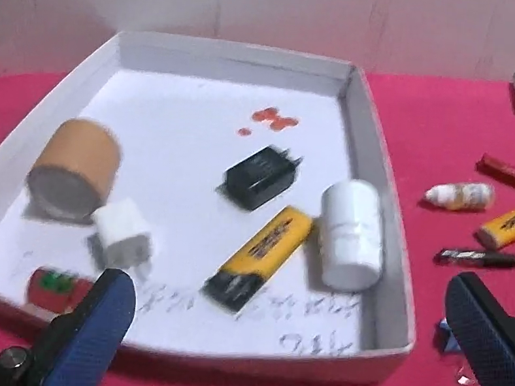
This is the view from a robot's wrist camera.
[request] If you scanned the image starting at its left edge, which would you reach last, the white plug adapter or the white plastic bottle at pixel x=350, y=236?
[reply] The white plastic bottle.
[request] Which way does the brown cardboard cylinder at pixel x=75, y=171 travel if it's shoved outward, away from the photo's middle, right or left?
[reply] Left.
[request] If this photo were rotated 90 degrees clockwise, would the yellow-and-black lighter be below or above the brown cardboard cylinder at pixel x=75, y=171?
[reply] Below.
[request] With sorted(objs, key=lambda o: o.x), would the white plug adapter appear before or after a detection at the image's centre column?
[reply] Before.
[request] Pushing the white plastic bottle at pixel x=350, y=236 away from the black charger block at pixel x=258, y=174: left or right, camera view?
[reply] Right.
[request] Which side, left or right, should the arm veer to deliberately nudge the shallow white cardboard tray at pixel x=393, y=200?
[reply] Right.
